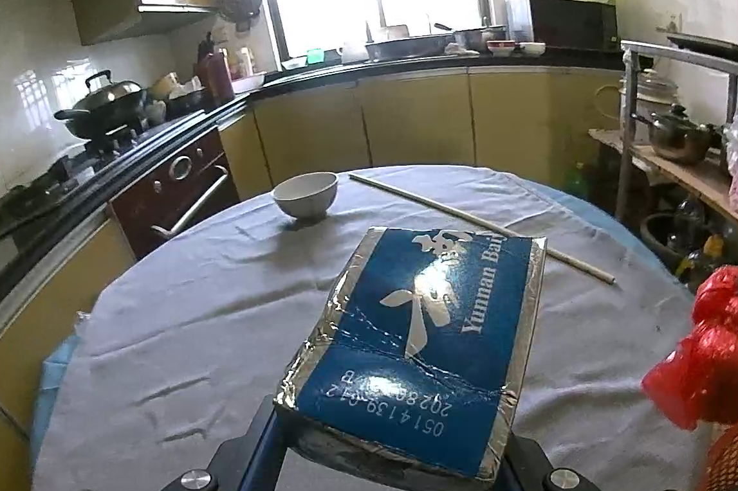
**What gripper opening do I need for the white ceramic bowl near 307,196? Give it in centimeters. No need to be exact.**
about 10 cm

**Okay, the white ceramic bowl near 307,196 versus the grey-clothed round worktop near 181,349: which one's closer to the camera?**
the grey-clothed round worktop

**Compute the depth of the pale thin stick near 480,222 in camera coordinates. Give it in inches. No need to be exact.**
about 22 in

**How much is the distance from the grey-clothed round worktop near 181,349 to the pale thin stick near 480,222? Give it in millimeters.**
about 439 mm

